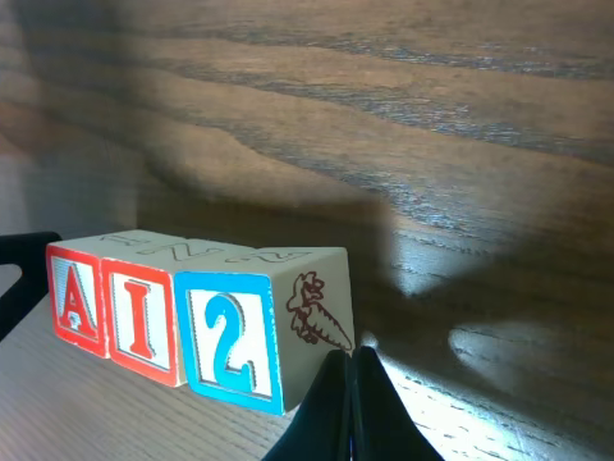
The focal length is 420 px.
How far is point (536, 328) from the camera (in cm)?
8.4
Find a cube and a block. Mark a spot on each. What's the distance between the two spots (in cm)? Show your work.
Cube: at (137, 273), depth ≈ 10.1 cm
Block: at (265, 307), depth ≈ 8.1 cm
Difference across the image ≈ 3.6 cm
Depth difference = 10.1 − 8.1 = 2.0 cm
Straight-line distance = √(difference across the image² + depth difference²) = √(3.6² + 2.0²) = 4.1 cm
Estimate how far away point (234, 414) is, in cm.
13.7
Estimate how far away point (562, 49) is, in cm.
7.6
